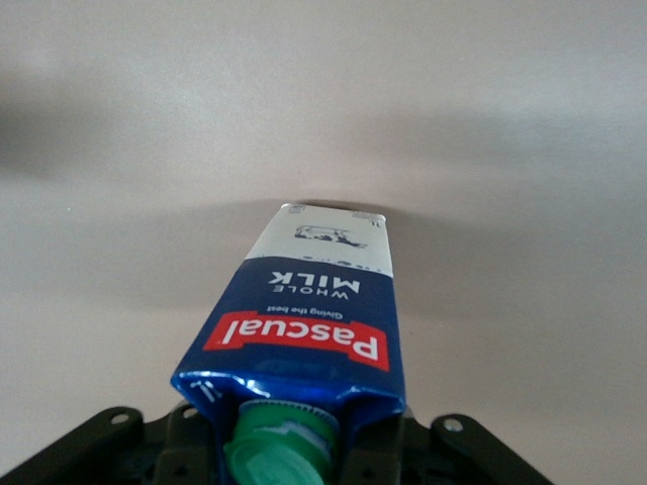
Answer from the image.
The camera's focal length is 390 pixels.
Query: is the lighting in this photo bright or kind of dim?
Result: kind of dim
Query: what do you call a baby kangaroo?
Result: a joey
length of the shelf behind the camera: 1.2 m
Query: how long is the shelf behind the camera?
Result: the shelf behind the camera is 1.2 m long.
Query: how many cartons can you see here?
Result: there is one carton.
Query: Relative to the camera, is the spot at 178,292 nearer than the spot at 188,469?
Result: no
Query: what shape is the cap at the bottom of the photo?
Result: round
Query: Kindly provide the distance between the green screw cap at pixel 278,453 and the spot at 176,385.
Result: 3.2 cm
